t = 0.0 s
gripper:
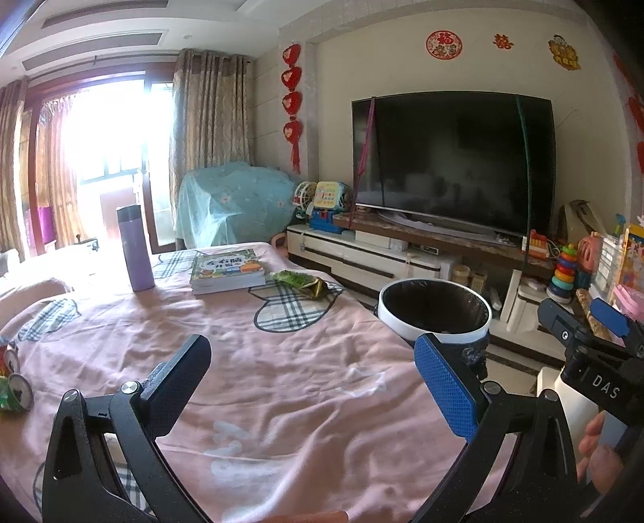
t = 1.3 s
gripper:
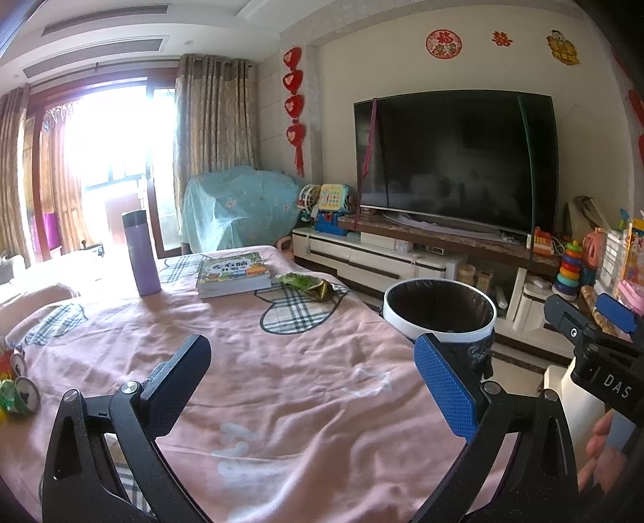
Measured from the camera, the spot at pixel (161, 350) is 12.4 inches away.
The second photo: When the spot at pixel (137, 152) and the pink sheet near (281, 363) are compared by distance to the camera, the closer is the pink sheet near (281, 363).
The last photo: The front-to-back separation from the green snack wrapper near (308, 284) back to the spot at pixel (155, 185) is 62.8 inches.
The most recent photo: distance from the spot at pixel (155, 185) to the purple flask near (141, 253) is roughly 84.4 inches
